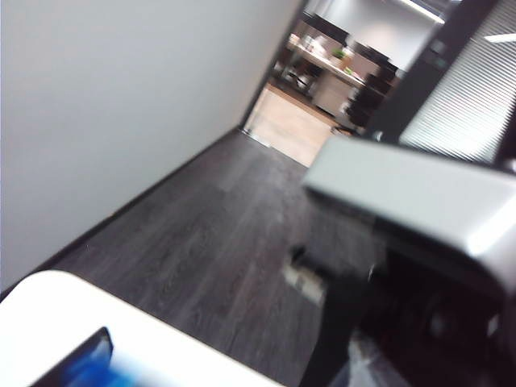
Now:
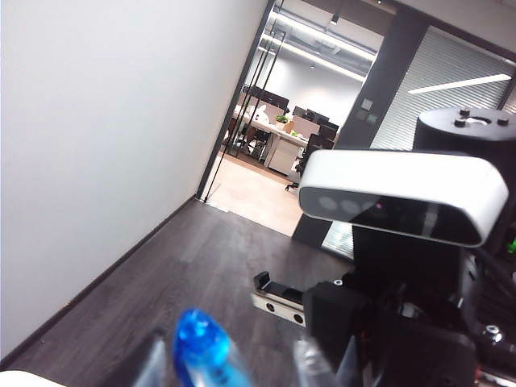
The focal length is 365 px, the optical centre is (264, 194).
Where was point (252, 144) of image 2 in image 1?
[302, 79]
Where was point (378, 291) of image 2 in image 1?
moved
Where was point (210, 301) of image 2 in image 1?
[243, 231]
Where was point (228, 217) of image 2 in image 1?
[269, 152]
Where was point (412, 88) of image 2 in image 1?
[491, 33]
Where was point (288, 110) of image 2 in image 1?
[345, 45]
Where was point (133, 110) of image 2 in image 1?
[187, 26]
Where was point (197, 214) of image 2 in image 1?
[238, 145]
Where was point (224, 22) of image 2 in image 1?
out of view
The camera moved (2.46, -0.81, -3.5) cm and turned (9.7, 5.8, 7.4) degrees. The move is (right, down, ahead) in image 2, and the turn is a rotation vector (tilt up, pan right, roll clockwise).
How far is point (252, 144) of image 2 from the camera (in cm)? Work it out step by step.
Same point in image 1: (302, 79)
Lens distortion: small
With the camera's turn undone = (302, 79) rotated by (-9.7, -5.8, -7.4) degrees = (254, 143)
Shift in x = 254 - 252 = 2 px, too small to triangulate
Estimated depth ≈ 485.5 cm
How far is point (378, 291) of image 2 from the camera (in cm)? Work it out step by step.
Same point in image 1: it moved, so can't triangulate
Estimated depth ≈ 18.1 cm
